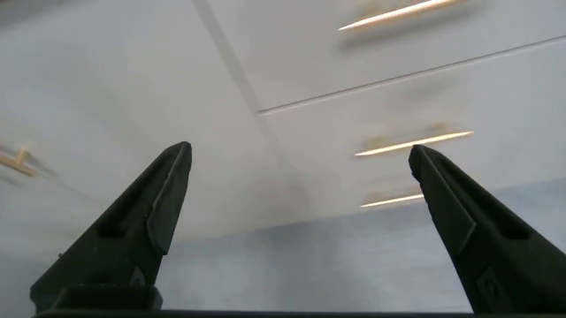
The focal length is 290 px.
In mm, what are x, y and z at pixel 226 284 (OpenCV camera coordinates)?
(-156, 360, 817)

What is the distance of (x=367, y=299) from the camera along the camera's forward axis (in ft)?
2.291

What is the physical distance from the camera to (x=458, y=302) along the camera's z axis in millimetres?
651

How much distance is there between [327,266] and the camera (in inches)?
29.73

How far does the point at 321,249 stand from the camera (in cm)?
78.0

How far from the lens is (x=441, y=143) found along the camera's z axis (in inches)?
17.98

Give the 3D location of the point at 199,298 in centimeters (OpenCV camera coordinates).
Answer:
(-23.6, 40.2, 82.4)

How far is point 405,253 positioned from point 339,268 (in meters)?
0.171

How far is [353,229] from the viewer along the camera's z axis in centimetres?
78.4

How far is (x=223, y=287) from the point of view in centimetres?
81.6

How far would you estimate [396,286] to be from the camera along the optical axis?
69.1cm

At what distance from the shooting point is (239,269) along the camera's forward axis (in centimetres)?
82.6

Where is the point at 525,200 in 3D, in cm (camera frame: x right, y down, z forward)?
(60.0, 10.5, 70.1)
